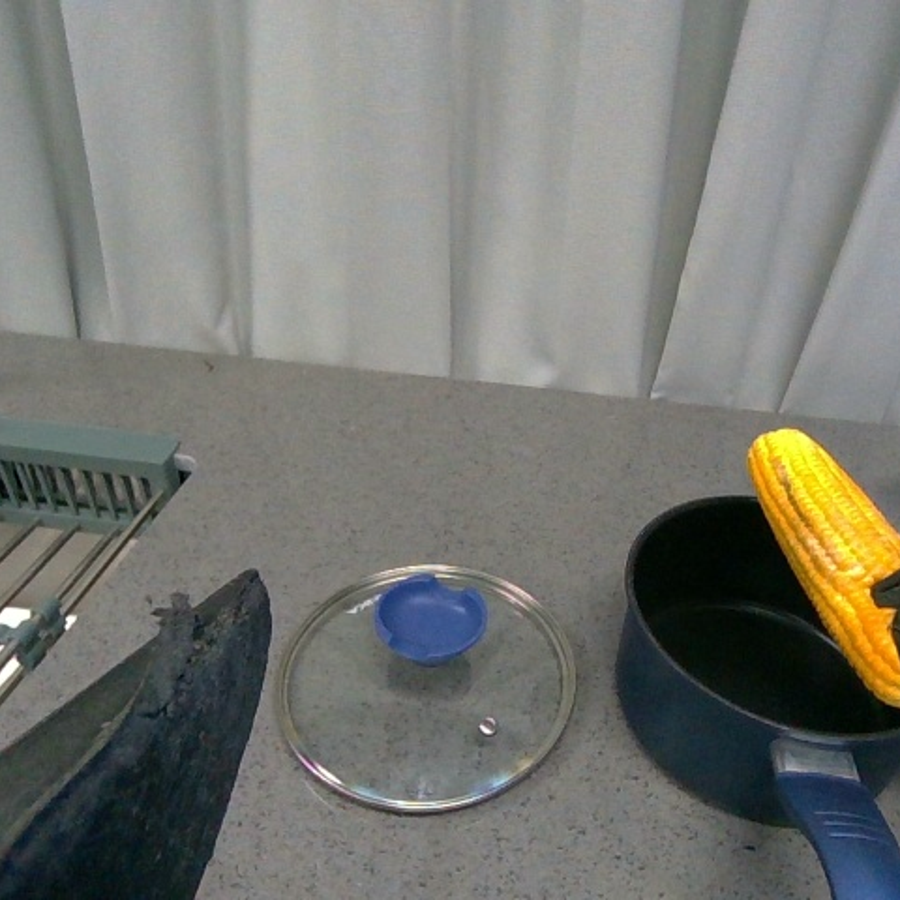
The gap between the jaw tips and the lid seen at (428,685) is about 346 mm.
